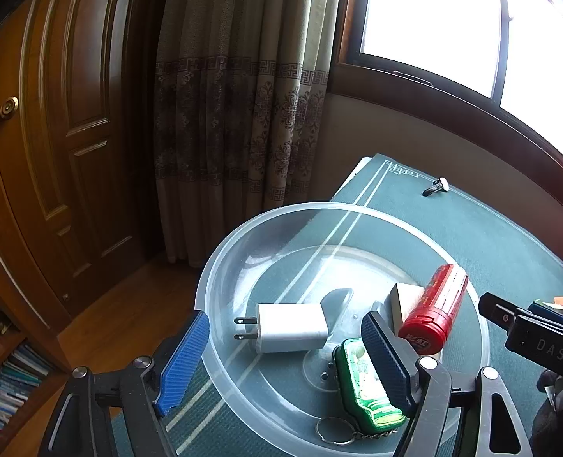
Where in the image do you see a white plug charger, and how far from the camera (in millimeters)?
[291, 327], 135 millimeters

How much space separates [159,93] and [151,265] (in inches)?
32.43

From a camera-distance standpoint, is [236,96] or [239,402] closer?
[239,402]

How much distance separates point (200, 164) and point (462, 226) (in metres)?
0.79

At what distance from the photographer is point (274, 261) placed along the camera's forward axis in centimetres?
21.2

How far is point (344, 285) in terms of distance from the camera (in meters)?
0.20

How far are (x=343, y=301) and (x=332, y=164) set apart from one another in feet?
2.27

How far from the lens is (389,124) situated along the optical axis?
639 mm

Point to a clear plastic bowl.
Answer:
(221, 265)

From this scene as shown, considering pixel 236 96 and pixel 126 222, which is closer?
pixel 236 96

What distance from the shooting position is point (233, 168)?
2.667 feet

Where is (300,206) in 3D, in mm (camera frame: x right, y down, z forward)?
(18, -21, 229)

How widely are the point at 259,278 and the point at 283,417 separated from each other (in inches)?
4.39

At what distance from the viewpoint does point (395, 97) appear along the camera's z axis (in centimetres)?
59.0

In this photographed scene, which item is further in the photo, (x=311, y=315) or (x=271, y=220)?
(x=271, y=220)

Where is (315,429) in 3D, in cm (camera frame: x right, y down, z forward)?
(1.9, 11.2, 9.8)

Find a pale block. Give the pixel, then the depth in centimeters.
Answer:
(406,302), 16.6 centimeters

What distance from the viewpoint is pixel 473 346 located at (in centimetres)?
12.2

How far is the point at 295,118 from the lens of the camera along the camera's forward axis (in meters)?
0.70

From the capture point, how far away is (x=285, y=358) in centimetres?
13.9

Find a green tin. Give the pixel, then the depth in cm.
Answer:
[365, 390], 10.3 cm

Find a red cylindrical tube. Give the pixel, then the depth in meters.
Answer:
(435, 308), 0.131 meters
